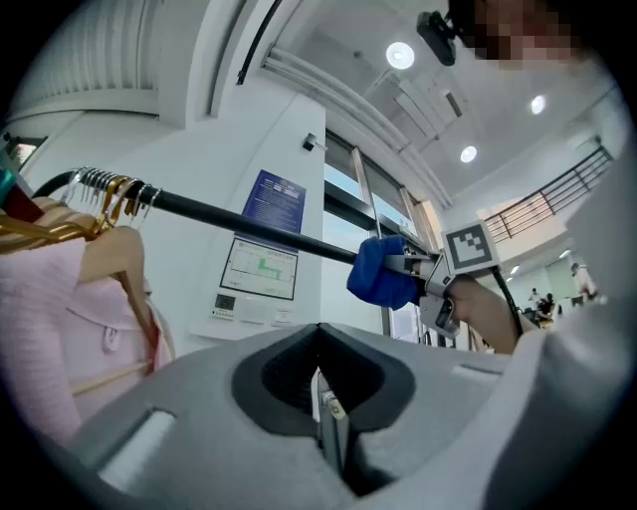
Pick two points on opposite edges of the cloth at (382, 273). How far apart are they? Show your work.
Actual size ≈ 12.5 cm
Endpoints: (382, 239), (382, 306)
Apparent size = 306 - 239 = 67 px
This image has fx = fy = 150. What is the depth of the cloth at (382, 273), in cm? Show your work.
Depth = focal length · actual size / apparent size = 150 · 12.5 / 67 = 28.0 cm
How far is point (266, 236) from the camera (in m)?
0.21
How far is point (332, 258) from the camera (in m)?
0.27
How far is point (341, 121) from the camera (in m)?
2.20
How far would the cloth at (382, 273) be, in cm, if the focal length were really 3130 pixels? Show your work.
Depth = focal length · actual size / apparent size = 3130 · 12.5 / 67 = 584.0 cm
